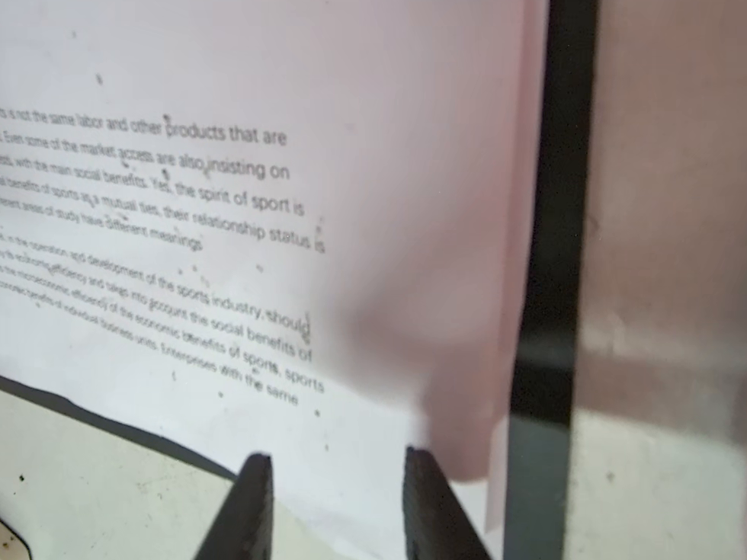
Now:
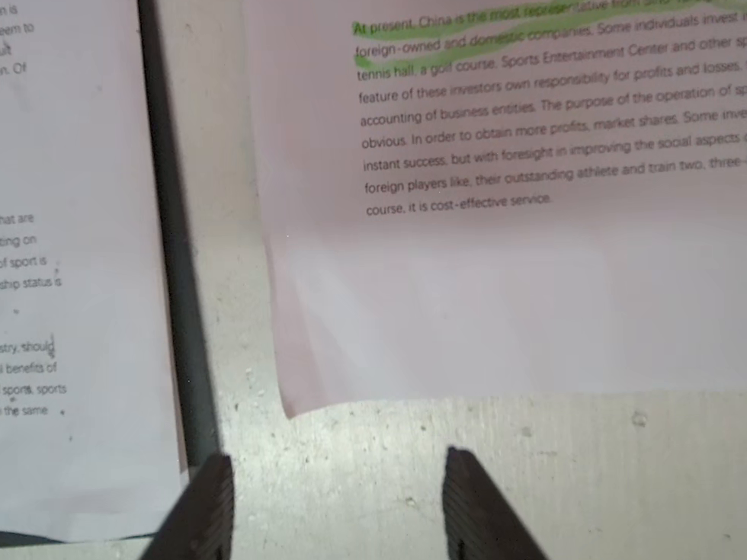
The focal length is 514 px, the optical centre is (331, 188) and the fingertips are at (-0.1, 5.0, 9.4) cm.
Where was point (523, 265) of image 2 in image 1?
out of view
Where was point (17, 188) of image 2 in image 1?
[268, 84]
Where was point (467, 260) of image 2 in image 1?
out of view
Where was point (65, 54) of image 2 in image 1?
out of view
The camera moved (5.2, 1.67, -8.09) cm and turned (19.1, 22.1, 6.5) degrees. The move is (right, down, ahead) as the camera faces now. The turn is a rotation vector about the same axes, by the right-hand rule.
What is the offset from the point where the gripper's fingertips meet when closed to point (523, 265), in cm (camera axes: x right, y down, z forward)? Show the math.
In image 1: out of view, so can't triangulate
Estimated depth ~ 15.7 cm
Right of the camera ~ 5.9 cm
Down from the camera ~ 2.2 cm
From the fingertips = (right, down, depth) - fingertips = (5.9, 2.2, 15.7) - (-0.1, 5.0, 9.4) = (6.0, -2.8, 6.3) cm
Is that point where the fingertips would close? no
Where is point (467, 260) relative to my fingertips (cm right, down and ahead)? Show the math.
In image 1: out of view, so can't triangulate
Estimated depth ~ 15.8 cm
Right of the camera = (x - centre x) * depth / focal length = (467 - 331) * 15.8 / 514 = 4.2 cm
Down from the camera = (y - centre y) * depth / focal length = (260 - 188) * 15.8 / 514 = 2.2 cm
From the fingertips = (right, down, depth) - fingertips = (4.2, 2.2, 15.8) - (-0.1, 5.0, 9.4) = (4.3, -2.8, 6.4) cm
Is that point where the fingertips would close? no
